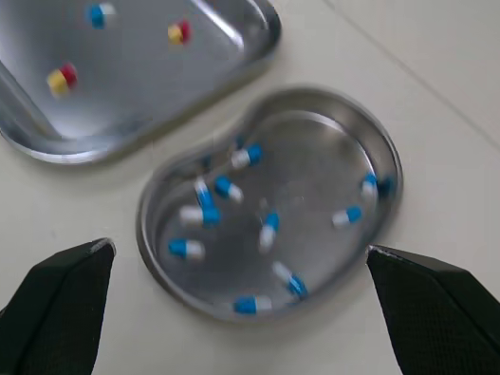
1. How far should the jaws open to grab the tray at pixel (322, 141)?
Around 110 mm.
2. Give the 3D distance separating the blue-white capsule at pixel (292, 283) and the tray at pixel (322, 141).
Around 104 mm.
3. Give the depth of the tray at pixel (322, 141) relative to the camera.
Around 254 mm.
